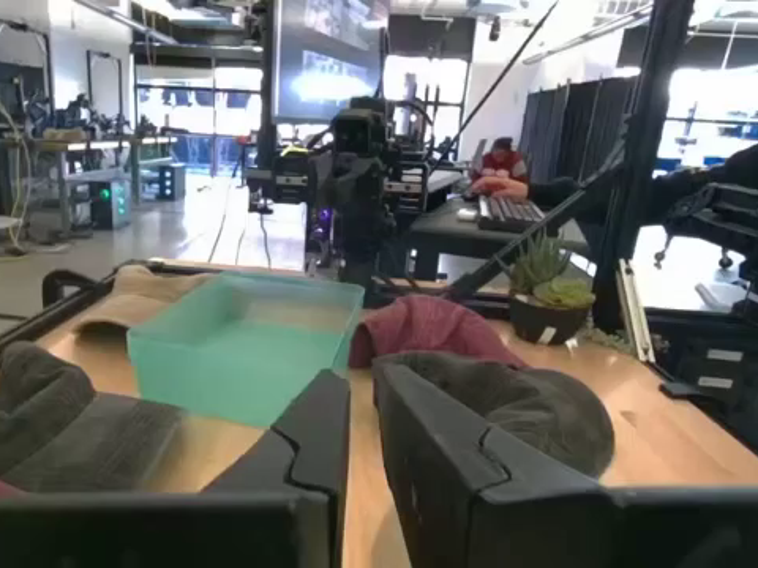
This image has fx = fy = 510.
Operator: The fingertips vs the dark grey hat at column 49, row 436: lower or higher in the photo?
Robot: The fingertips are higher in the photo.
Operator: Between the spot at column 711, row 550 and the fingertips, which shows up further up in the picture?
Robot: The fingertips are further up in the picture.
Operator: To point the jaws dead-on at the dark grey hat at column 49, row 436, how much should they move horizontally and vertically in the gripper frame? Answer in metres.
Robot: Shift 0.193 metres left and 0.160 metres down.
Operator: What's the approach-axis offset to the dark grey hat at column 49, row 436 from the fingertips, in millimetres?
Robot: Still 199 millimetres.
